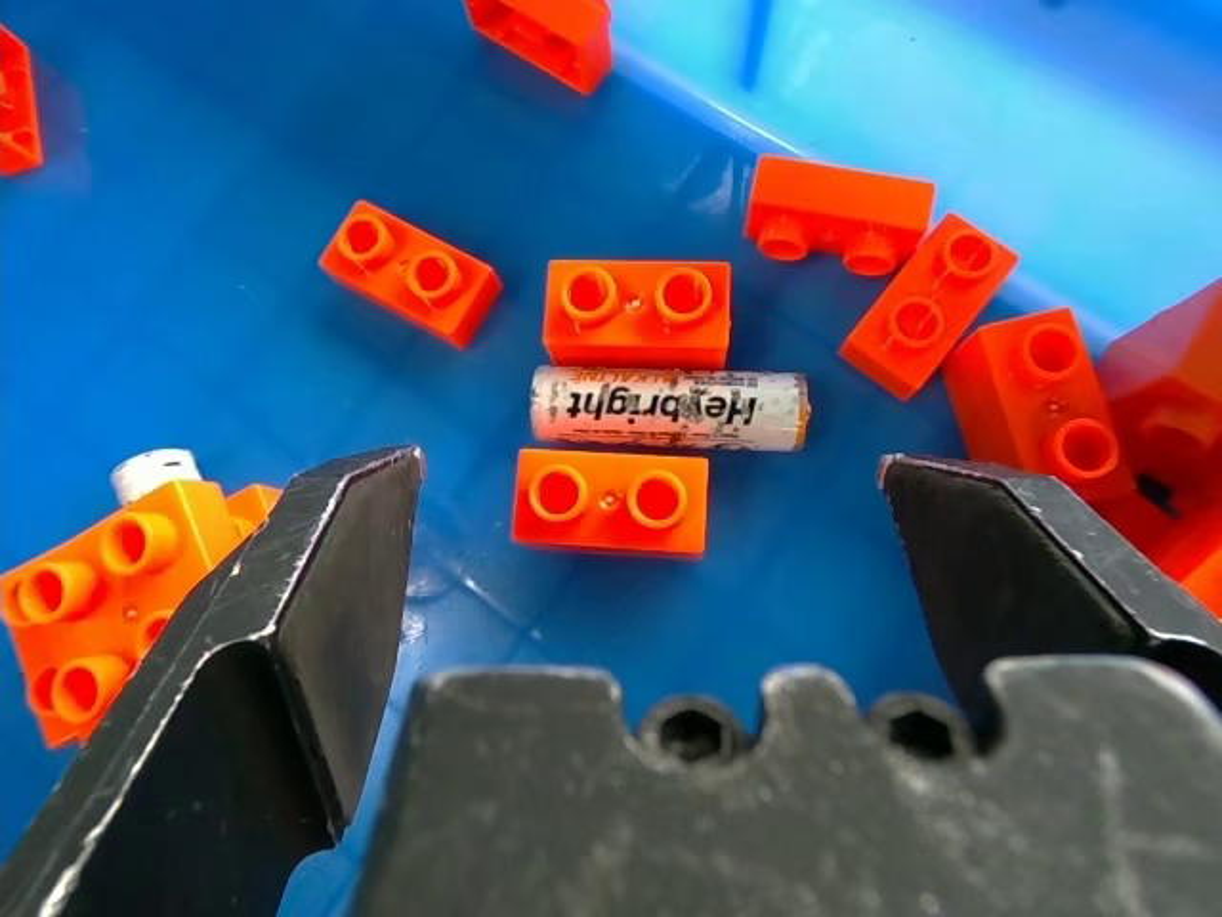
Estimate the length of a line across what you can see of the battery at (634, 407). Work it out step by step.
Physical size: about 4.8 cm
Endpoints: (531, 404), (808, 413)
Size in pixels = sqrt((808 - 531)^2 + (413 - 404)^2) = 277 px
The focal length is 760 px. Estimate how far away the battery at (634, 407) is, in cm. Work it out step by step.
Depth = focal length * physical size / size in pixels = 760 * 4.8 / 277 = 13.2 cm
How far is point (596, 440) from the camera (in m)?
0.137
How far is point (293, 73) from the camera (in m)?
0.165
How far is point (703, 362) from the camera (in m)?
0.133
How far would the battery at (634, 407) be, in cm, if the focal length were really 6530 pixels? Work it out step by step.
Depth = focal length * physical size / size in pixels = 6530 * 4.8 / 277 = 113.2 cm
